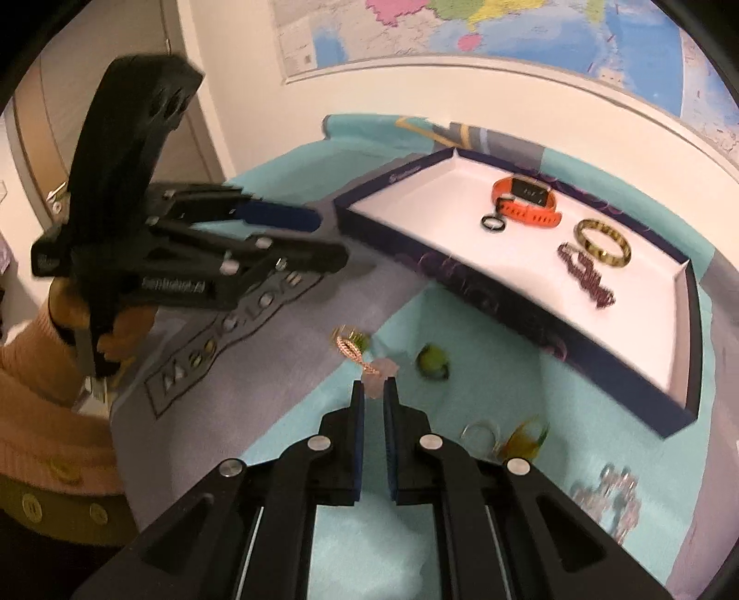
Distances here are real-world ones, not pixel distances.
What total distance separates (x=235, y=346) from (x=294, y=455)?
12.8 centimetres

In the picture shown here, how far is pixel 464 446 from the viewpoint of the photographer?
118mm

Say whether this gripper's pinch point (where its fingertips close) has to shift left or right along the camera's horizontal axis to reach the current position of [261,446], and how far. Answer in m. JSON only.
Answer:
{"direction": "left", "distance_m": 0.059}

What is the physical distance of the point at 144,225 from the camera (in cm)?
9.5

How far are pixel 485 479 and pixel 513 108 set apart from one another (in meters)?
0.40

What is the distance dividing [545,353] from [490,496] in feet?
0.36

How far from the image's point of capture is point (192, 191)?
0.479 feet

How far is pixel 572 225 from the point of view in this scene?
20.8cm

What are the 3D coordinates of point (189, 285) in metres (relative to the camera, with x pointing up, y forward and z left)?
(0.013, 0.091, 0.069)

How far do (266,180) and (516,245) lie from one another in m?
0.34

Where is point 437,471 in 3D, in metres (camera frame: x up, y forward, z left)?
(-0.040, 0.066, -0.018)

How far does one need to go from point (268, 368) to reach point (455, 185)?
25.3cm

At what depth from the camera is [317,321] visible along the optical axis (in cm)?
17.9

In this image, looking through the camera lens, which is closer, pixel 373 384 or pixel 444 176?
pixel 373 384

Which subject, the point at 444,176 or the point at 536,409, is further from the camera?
the point at 444,176

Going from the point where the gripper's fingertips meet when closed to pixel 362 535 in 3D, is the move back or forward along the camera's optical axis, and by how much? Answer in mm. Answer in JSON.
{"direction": "back", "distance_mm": 32}

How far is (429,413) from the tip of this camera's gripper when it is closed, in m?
0.03

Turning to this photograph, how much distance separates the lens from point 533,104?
228 millimetres

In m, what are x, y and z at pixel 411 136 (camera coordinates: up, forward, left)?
(0.287, 0.376, -0.064)

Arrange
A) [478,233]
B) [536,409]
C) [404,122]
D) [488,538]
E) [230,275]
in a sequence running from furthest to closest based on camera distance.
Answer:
[404,122] → [478,233] → [536,409] → [230,275] → [488,538]

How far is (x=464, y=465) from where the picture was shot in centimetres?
6.3

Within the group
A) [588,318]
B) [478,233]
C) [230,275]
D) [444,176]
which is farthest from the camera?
[444,176]

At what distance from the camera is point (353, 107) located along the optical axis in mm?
439

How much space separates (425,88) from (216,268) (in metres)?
0.42

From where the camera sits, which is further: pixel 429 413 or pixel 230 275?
pixel 429 413

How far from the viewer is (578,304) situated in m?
0.16

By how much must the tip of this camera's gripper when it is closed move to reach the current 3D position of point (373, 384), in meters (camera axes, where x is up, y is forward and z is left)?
(0.005, 0.005, 0.000)
